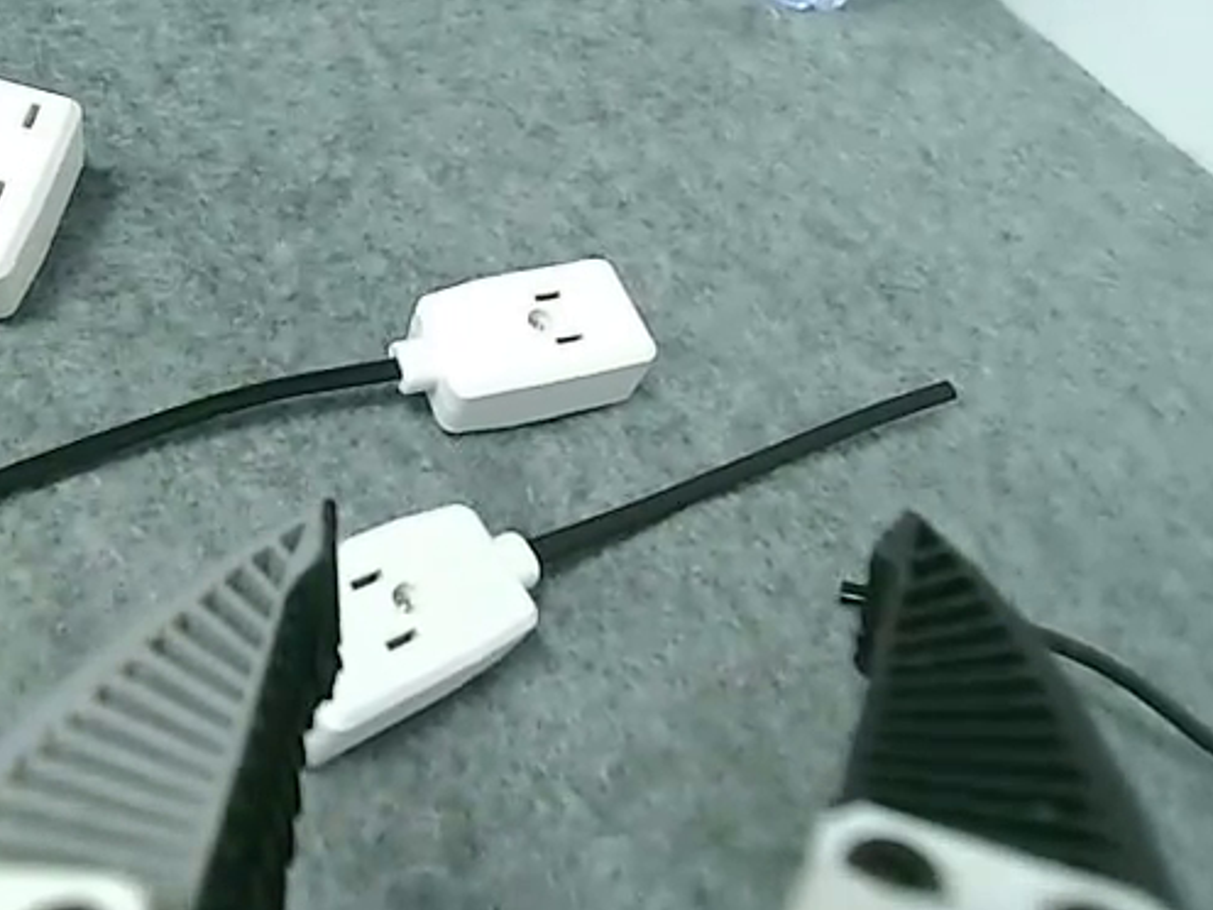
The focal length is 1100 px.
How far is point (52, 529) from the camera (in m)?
0.20
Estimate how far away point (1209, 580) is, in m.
0.28
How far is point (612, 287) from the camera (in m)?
0.25
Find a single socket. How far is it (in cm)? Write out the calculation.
Position in the image: (414, 607)
Edge pixels: (354, 537), (443, 697)
Size in the image = sqrt((443 - 354)**2 + (697 - 537)**2) = 183 px
Actual size ~ 3.1 cm
Distance from the camera = focal length * actual size / size in the image = 1100 * 3.1 / 183 = 18.6 cm
